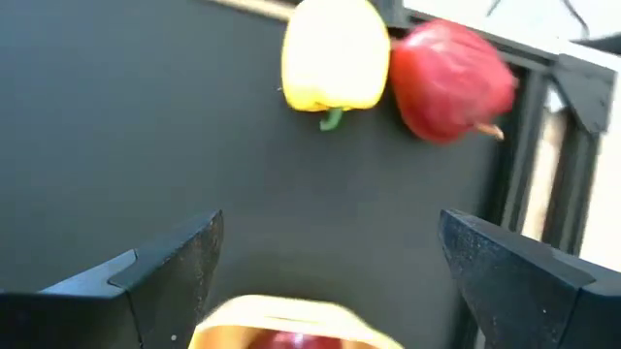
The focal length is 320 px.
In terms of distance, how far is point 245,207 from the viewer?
27.0cm

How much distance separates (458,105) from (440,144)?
7.0 cm

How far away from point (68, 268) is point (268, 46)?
252 mm

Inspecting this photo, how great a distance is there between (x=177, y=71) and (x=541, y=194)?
0.340 metres

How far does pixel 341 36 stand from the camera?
0.712ft

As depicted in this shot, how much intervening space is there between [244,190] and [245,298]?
0.293 feet

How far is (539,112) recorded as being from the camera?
279mm

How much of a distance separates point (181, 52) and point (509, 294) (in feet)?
0.942

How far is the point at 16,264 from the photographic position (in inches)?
10.01

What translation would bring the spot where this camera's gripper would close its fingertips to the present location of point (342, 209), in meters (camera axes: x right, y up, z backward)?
(0.018, -0.012, -0.167)

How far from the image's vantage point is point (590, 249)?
0.278 m

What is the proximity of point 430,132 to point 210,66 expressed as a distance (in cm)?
19.2

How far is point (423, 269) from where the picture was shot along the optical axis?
0.279 m

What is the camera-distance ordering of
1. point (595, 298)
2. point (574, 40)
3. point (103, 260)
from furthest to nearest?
point (574, 40) > point (103, 260) > point (595, 298)

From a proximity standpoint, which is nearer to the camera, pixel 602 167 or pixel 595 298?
pixel 595 298

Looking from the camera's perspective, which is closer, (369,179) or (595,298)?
(595,298)

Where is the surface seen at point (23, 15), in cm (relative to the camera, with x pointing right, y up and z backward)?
(-24.0, 13.4, -26.4)

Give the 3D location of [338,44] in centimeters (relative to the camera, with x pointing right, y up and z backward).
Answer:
(2.0, 9.0, -21.6)

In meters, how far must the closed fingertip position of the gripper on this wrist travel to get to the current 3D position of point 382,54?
0.157

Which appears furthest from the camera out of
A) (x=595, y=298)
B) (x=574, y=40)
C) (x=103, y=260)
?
(x=574, y=40)

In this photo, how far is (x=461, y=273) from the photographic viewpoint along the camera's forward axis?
9.4 cm

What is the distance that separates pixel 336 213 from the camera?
0.276 m

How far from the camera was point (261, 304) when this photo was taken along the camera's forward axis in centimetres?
23.6

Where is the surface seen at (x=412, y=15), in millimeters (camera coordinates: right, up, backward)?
(89, 137, -268)

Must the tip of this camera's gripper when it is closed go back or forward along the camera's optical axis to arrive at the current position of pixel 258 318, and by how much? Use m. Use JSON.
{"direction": "forward", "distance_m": 0.090}

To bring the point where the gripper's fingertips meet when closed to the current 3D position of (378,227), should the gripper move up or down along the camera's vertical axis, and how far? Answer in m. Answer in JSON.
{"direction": "down", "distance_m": 0.028}

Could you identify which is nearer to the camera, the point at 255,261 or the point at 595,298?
the point at 595,298
